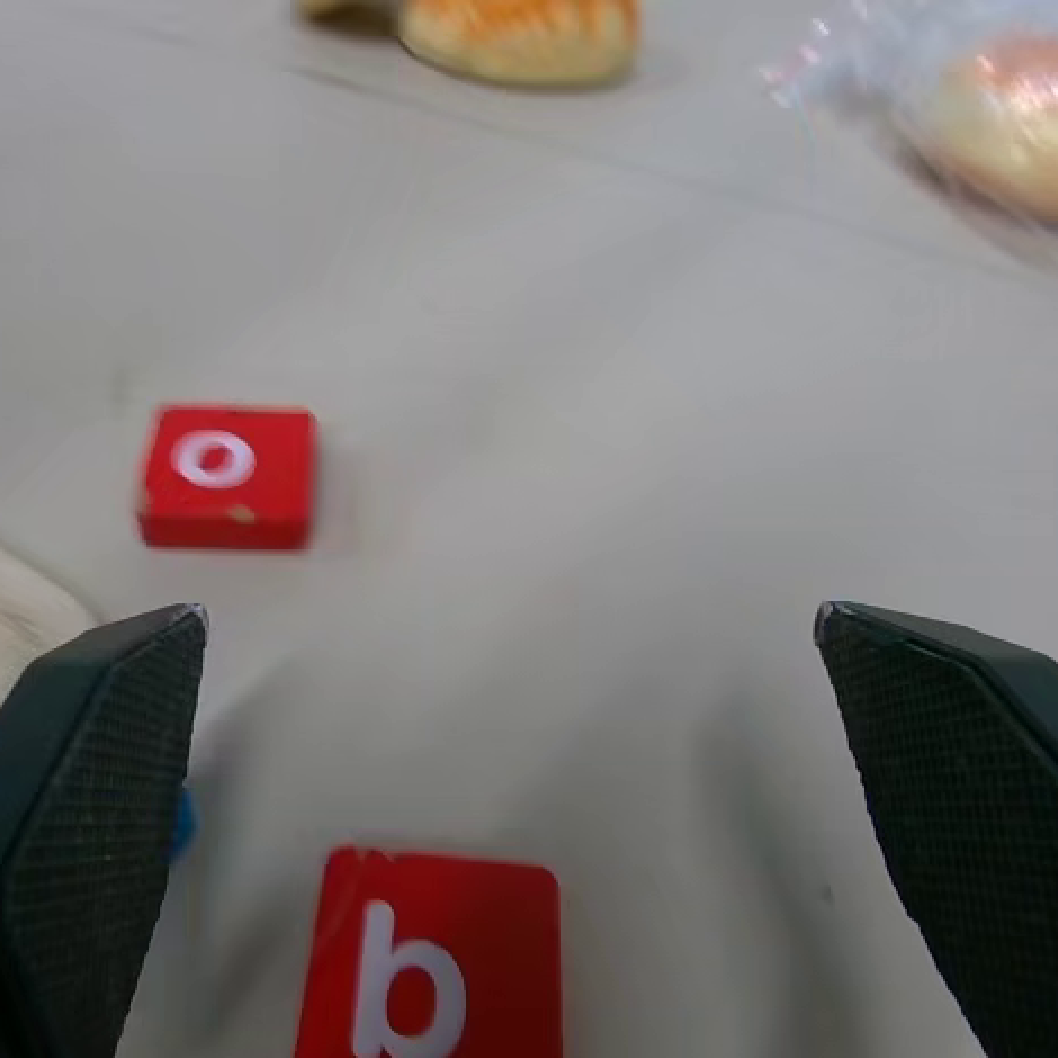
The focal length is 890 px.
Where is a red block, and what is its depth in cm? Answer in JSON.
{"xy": [226, 471], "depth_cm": 15.7}
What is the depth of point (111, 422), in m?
0.175
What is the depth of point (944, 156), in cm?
28.6
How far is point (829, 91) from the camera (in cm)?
32.4
